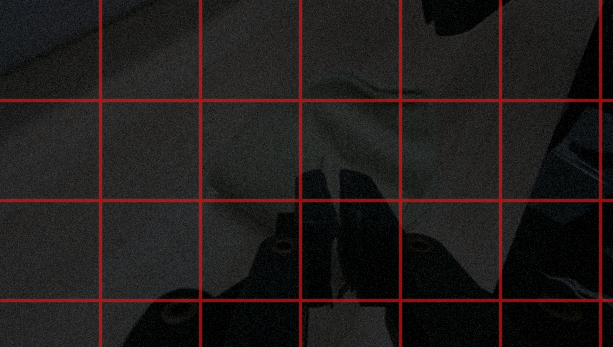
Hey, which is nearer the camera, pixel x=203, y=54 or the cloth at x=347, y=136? The cloth at x=347, y=136
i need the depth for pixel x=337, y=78 142 mm
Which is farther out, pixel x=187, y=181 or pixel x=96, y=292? Pixel x=187, y=181
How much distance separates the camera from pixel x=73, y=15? 155 mm
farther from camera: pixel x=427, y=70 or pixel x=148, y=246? Pixel x=427, y=70
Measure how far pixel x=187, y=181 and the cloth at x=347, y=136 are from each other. 78 mm
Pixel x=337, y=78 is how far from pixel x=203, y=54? 90 mm
